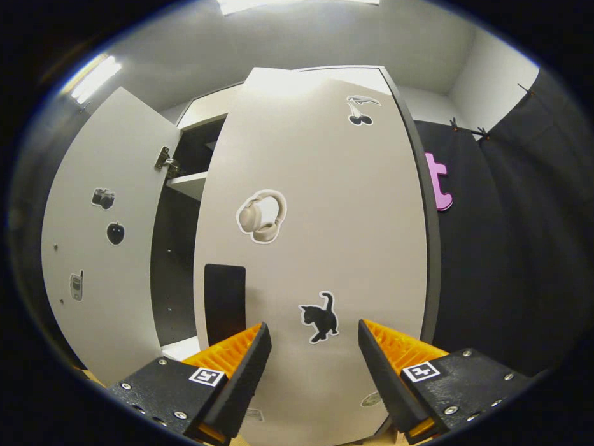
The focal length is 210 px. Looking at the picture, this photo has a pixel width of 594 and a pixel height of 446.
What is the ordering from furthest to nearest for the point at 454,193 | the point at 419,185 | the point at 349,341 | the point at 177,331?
the point at 454,193 > the point at 177,331 > the point at 419,185 > the point at 349,341

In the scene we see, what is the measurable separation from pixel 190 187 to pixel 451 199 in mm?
860

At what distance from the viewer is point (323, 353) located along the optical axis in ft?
0.61

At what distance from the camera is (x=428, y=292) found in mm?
195

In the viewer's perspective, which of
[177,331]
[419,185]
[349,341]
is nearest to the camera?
[349,341]

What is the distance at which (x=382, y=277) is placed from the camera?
0.20 metres

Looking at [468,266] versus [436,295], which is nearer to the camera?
[436,295]

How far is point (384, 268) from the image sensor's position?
208mm

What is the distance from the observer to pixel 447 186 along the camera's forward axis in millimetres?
630

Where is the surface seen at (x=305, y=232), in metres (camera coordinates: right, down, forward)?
(0.009, 0.012, 0.225)

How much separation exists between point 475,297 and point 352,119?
0.77 m

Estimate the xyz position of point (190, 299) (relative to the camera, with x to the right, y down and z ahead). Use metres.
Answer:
(-0.293, 0.229, 0.460)

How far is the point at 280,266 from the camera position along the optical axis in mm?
218

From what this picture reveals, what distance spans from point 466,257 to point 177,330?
94.6cm

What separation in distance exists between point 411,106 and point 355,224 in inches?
68.20

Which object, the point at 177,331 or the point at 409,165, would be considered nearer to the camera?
the point at 409,165

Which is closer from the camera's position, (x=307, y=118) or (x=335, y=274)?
(x=335, y=274)

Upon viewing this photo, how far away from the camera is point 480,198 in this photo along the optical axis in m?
0.57

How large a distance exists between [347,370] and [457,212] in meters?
0.73

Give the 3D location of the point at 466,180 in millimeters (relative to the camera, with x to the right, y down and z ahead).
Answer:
(700, -208, 608)

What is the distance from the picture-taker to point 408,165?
241mm

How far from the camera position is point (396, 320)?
0.620ft

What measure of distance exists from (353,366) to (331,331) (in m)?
0.07
